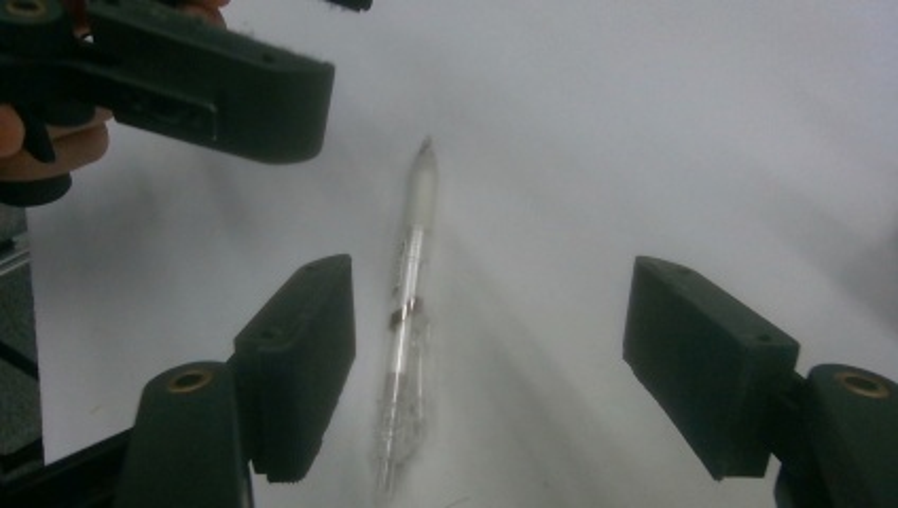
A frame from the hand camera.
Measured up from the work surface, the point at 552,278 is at zero centimetres.
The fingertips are six centimetres off the work surface.
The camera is sixteen centimetres above the work surface.
